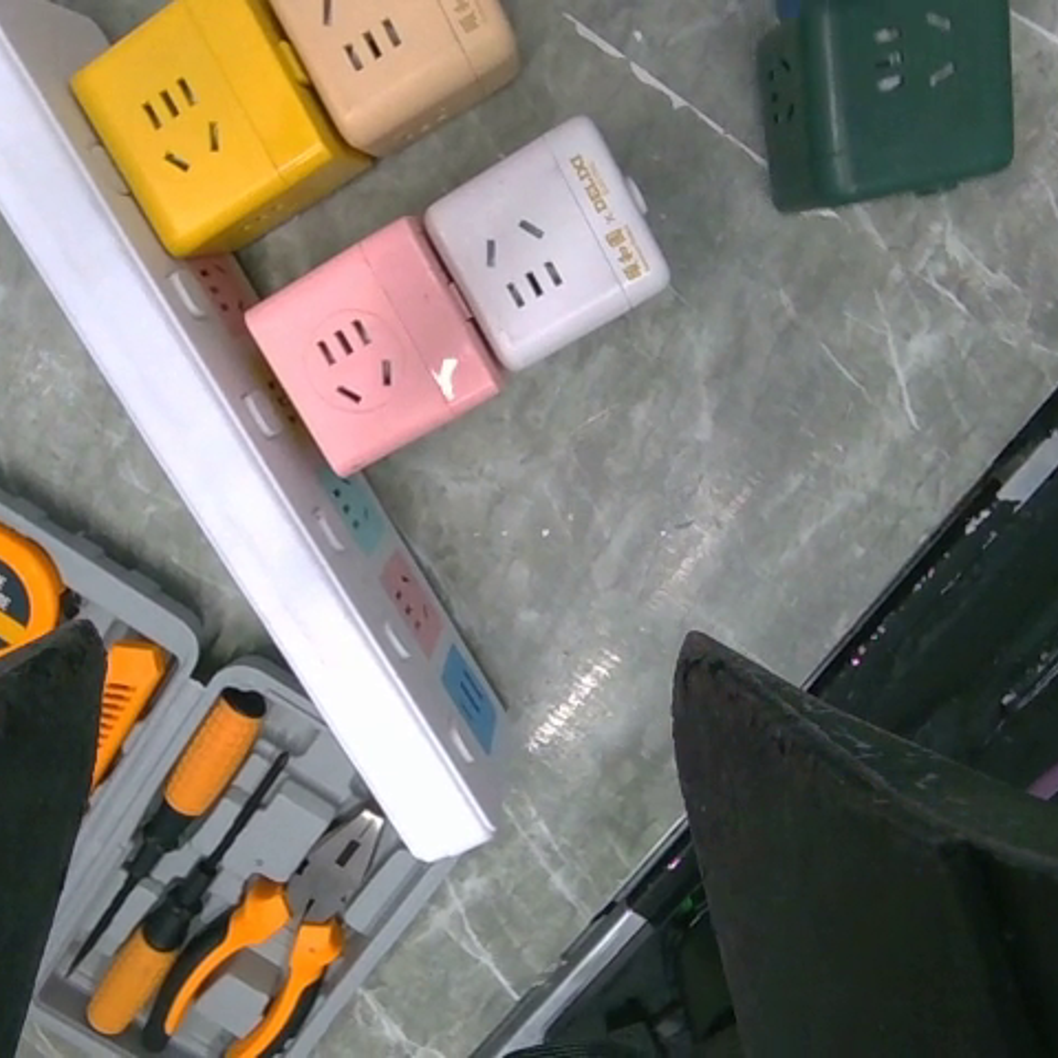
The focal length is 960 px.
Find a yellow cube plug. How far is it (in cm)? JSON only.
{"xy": [199, 100], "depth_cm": 27.1}
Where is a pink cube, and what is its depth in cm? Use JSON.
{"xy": [369, 336], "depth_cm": 28.5}
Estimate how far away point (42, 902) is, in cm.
12.4
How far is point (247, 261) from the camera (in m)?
0.345
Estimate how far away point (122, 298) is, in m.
0.271
